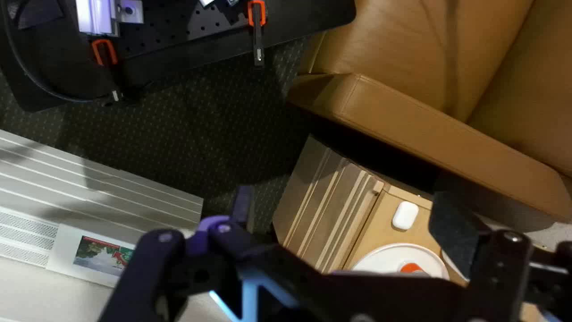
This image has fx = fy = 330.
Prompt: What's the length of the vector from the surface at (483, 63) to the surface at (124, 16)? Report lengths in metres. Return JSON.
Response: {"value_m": 1.042}

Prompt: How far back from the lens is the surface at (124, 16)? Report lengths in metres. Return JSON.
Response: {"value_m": 0.525}

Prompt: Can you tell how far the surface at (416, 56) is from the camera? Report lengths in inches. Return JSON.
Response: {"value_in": 39.4}

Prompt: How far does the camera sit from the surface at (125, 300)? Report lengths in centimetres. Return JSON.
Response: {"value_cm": 8.0}

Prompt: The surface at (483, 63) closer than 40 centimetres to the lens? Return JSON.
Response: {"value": false}

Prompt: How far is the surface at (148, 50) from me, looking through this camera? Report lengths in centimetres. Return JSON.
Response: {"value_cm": 56.3}

